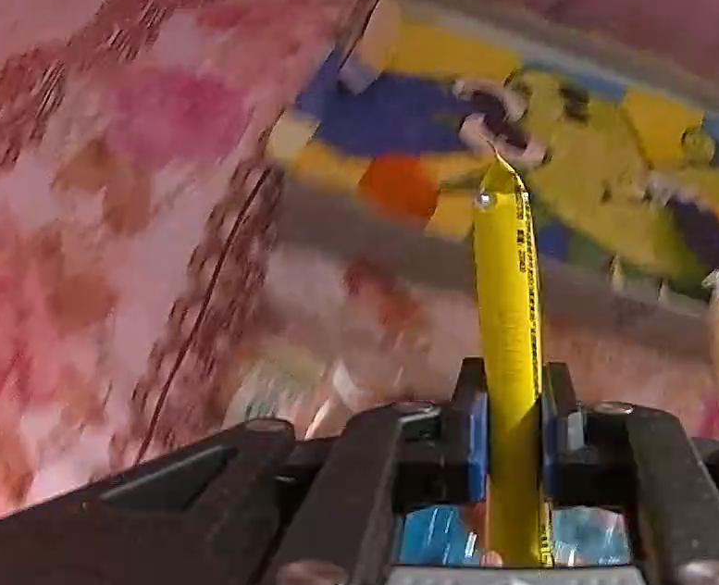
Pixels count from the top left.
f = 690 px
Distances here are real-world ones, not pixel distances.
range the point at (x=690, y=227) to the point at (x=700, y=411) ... 0.128 meters
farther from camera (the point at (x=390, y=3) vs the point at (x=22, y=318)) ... the point at (x=390, y=3)
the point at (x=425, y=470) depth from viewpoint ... 0.100 meters
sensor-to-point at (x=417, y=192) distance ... 0.319 meters
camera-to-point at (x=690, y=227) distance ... 0.391 meters
